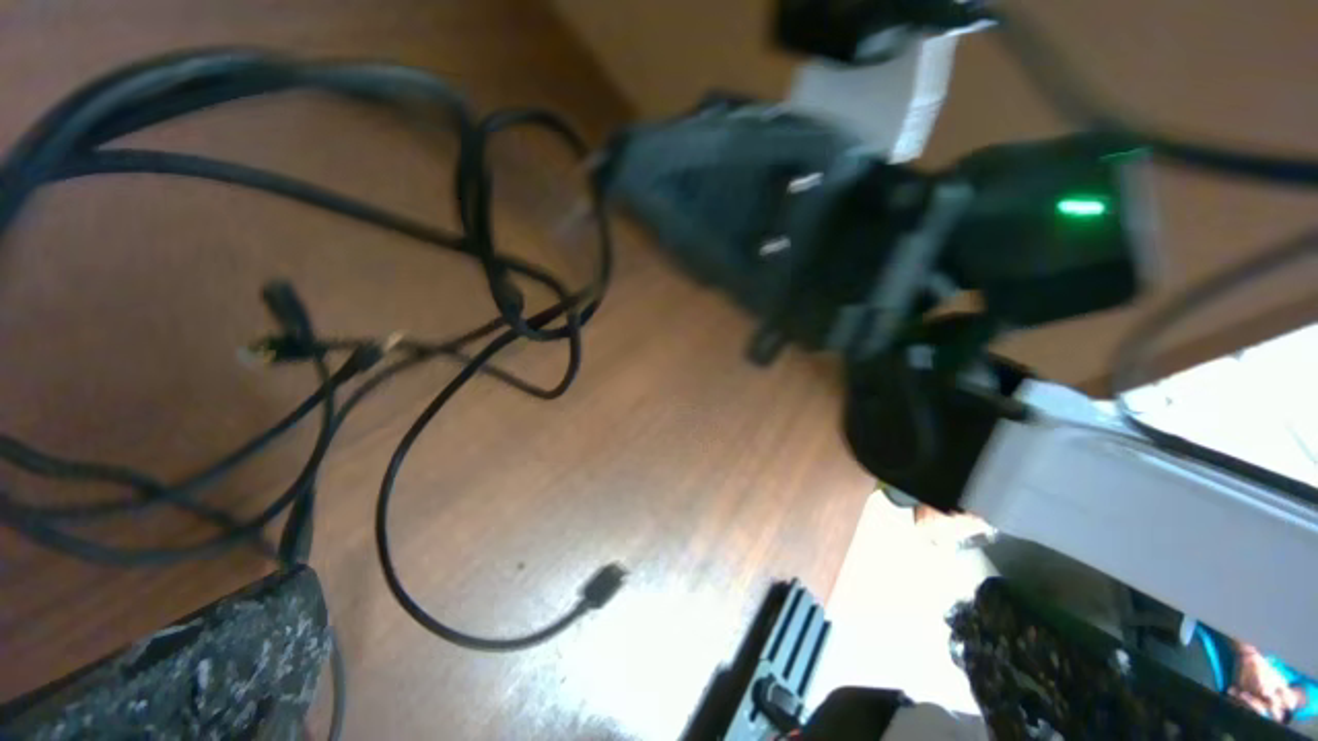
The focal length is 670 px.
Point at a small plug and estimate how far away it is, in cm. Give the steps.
Location: (602, 587)
Edges: (585, 604), (620, 569)
Size in the image = √((620 − 585)² + (604 − 569)²) = 49 px
Actual size ≈ 3.8 cm
Depth = focal length × actual size / size in the image = 670 × 3.8 / 49 = 52.0 cm
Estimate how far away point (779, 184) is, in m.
0.20
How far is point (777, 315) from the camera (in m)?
0.23
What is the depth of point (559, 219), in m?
0.67
